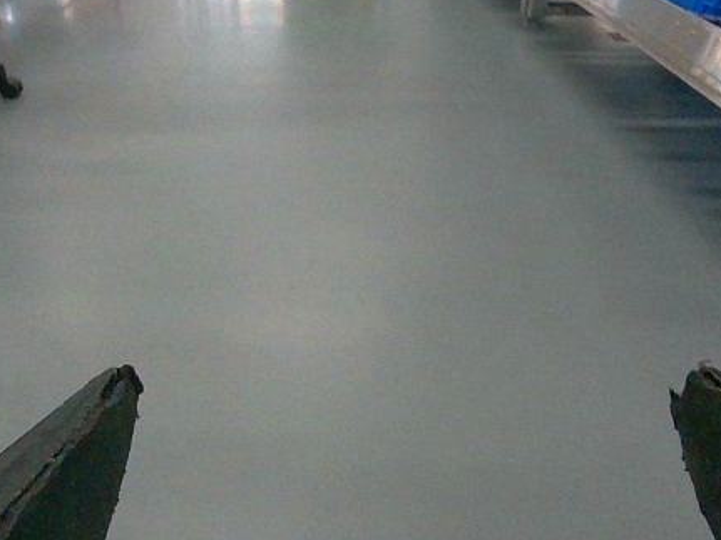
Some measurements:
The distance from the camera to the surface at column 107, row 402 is 3.6 in.
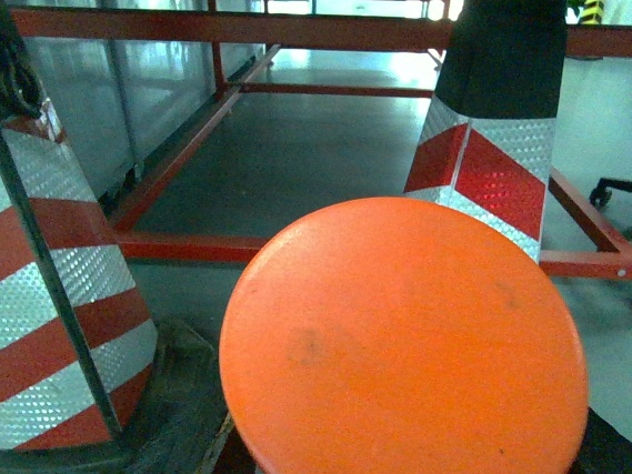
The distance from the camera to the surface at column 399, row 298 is 2.4 in.
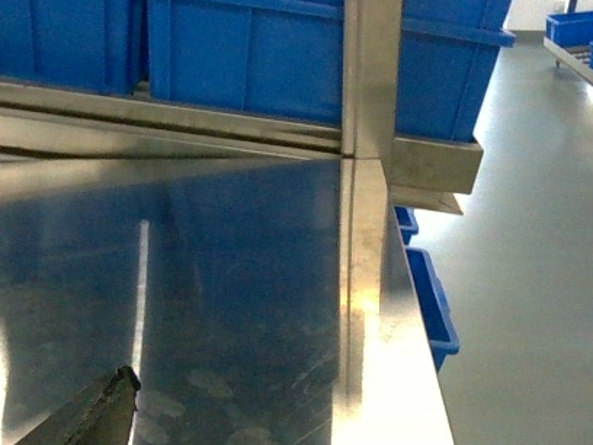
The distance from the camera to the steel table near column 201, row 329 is 17.5 in.
